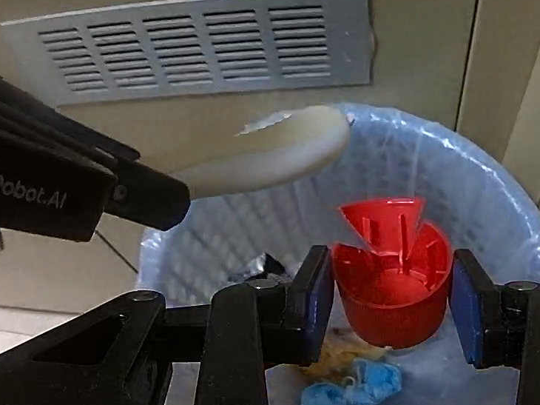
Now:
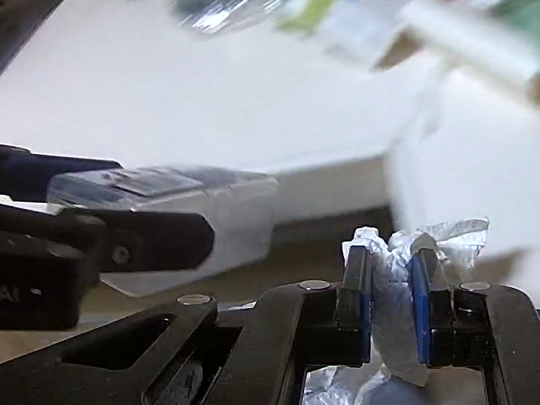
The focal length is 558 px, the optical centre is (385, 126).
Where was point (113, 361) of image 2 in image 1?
on the gripper
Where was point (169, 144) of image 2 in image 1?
out of view
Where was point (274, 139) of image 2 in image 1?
out of view
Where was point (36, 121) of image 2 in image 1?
out of view
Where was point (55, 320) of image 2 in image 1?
on the gripper
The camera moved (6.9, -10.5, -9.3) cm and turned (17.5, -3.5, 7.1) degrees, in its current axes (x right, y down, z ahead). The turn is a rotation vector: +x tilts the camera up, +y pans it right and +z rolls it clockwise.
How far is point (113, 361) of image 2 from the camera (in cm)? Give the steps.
Match in image 1: it moves with the camera, so can't triangulate
Depth by eye: about 7.1 cm
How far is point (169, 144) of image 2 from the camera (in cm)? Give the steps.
Match in image 1: out of view, so can't triangulate
Depth by eye: about 32.1 cm
